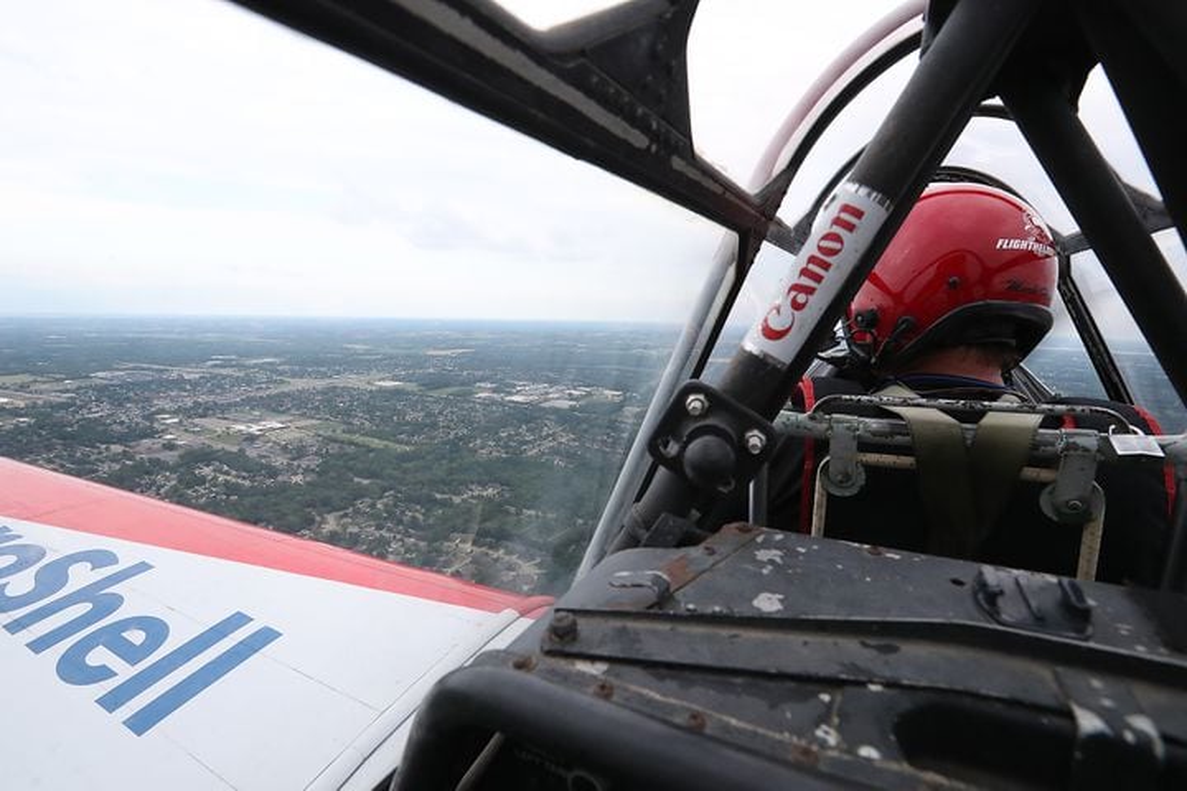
<question>I need the width of the pilot. Use centimetres.</question>
<answer>46.2 cm</answer>
<question>need width of the metal bracket at pixel column 711, row 439
Use centimetres.</question>
<answer>8.7 cm</answer>
<question>I need the width of the red helmet. Use centimetres.</question>
<answer>23.4 cm</answer>
<question>From this vantage point, how far off is the metal bracket at pixel column 711, row 439 in centimetres?</question>
<answer>50.3 cm</answer>
<question>What's the distance to the red helmet from the camera position in centimetres?</question>
<answer>84.1 cm</answer>
